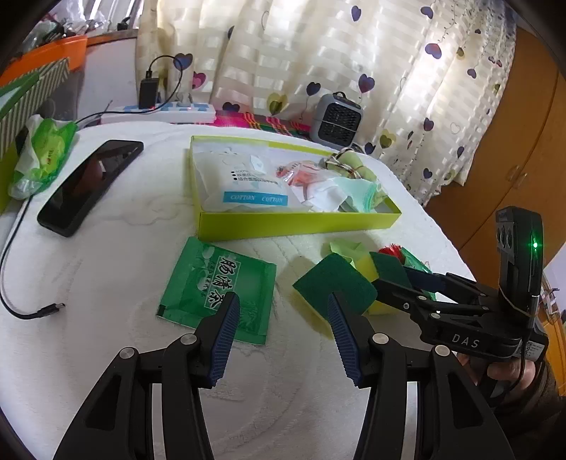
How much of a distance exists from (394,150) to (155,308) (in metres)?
0.904

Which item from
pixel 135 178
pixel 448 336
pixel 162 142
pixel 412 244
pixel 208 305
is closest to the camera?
pixel 448 336

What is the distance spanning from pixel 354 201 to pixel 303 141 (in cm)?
25.8

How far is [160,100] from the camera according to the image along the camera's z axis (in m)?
0.391

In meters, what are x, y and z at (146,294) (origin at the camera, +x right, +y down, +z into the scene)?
(-0.102, 0.040, 0.137)

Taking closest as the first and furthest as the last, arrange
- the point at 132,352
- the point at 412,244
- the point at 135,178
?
1. the point at 132,352
2. the point at 135,178
3. the point at 412,244

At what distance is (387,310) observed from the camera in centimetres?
19.0

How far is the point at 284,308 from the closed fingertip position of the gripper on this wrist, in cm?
4.6

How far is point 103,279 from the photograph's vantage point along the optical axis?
0.128m

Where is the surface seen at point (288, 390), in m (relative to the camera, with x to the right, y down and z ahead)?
(0.004, 0.105, 0.127)

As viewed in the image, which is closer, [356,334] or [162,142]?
[356,334]

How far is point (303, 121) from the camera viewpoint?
0.575 meters

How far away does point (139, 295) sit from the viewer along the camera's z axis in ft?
0.441

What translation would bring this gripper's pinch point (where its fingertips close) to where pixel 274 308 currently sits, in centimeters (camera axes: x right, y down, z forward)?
(-0.6, 2.0, 3.9)

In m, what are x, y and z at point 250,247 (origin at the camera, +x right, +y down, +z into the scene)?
(-0.030, 0.006, 0.202)

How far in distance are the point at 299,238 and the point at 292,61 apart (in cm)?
48.8

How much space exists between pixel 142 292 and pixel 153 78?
438mm

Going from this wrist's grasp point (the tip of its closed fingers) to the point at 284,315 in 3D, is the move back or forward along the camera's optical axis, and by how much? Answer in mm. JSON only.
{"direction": "forward", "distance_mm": 37}

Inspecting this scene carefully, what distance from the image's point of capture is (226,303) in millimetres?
103

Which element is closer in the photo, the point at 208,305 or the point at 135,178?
the point at 208,305

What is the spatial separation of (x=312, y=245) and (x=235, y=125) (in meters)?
0.348

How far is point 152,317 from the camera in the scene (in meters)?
0.128

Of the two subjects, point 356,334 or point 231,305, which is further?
point 231,305

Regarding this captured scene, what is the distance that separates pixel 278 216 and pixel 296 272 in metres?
0.054

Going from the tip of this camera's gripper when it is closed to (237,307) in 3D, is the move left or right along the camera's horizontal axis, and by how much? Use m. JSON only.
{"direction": "left", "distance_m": 0.024}

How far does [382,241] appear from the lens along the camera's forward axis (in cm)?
28.4

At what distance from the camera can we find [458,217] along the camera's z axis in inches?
32.77
